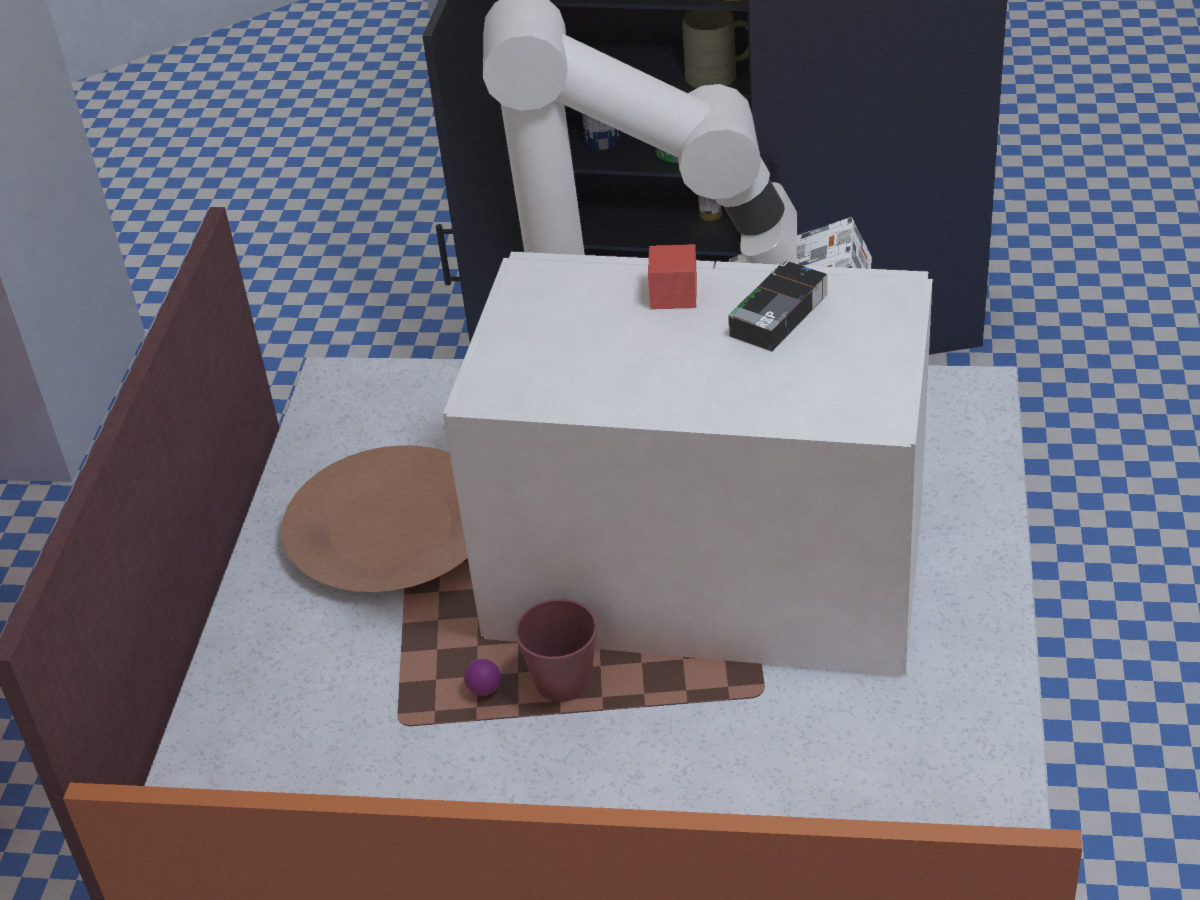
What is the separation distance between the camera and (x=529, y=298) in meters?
2.040

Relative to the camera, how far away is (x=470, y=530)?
200.1 centimetres

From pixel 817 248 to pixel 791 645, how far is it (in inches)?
20.34

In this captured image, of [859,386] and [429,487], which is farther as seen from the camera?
[429,487]

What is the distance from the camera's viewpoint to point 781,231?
2.196 m

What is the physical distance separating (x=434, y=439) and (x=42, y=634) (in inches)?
25.01

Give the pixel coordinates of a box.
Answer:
[777,305]

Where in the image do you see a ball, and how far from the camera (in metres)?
(482, 677), 2.021 metres

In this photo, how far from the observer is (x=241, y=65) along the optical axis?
4418mm

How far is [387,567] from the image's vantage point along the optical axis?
220.5 cm

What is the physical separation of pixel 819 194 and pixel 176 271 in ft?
4.541

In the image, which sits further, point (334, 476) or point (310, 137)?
point (310, 137)

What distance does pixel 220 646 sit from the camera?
7.014ft

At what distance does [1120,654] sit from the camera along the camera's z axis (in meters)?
2.831

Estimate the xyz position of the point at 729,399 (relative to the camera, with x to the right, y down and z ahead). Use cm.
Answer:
(12.9, -5.0, 188.4)

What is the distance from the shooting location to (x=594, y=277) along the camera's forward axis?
206.0 centimetres

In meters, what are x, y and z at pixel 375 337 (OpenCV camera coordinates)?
(-0.426, -0.213, 3.575)

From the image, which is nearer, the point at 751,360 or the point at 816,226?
the point at 751,360

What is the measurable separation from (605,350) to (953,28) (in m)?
1.287
